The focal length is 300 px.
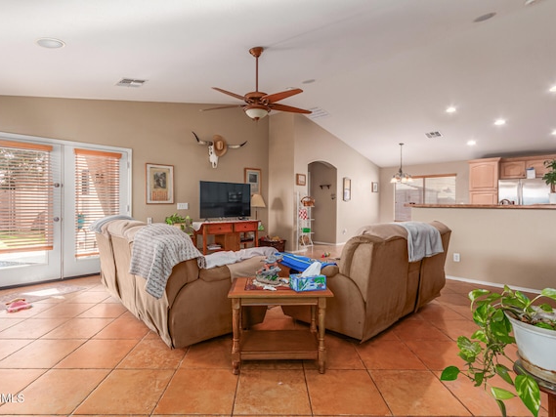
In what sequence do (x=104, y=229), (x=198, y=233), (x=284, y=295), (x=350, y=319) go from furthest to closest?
1. (x=198, y=233)
2. (x=104, y=229)
3. (x=350, y=319)
4. (x=284, y=295)

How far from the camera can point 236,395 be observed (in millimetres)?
1815

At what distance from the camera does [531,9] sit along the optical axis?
130 inches

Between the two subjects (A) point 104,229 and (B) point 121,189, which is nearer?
(A) point 104,229

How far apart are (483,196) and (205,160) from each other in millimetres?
6479

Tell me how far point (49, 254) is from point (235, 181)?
133 inches

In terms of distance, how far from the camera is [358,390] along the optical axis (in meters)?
1.89

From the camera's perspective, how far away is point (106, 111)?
4.75 metres

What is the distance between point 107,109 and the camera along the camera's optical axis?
187 inches

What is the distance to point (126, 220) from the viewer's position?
3.25 m

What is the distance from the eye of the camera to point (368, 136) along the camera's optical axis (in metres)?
7.41

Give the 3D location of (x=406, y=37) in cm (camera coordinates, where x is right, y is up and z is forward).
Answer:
(148, 197, 356)

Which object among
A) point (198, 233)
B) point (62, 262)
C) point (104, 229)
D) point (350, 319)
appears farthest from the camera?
point (198, 233)

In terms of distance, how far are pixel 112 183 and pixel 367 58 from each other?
4.26m

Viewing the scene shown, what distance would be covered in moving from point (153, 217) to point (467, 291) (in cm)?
488

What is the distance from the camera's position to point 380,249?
7.75 feet

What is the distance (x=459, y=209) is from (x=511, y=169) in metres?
3.73

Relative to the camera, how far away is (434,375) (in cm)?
208

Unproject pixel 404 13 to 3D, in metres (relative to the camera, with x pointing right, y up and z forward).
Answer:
(1.21, 1.88, 2.97)

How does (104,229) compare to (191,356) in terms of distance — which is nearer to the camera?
(191,356)

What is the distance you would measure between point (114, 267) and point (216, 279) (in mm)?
1380

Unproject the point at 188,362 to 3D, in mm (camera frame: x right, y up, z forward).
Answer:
(-649, -1110, 2164)

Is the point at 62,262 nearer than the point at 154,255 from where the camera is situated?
No
